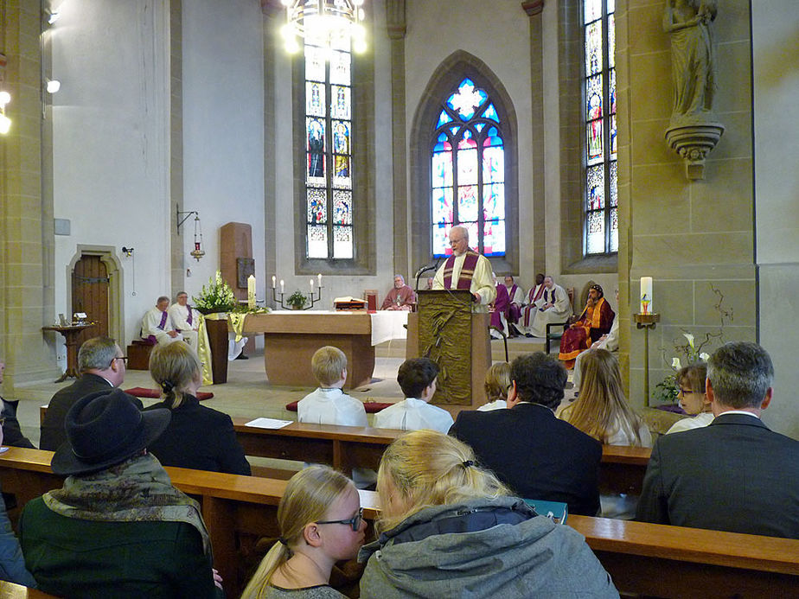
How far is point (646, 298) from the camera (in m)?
5.660
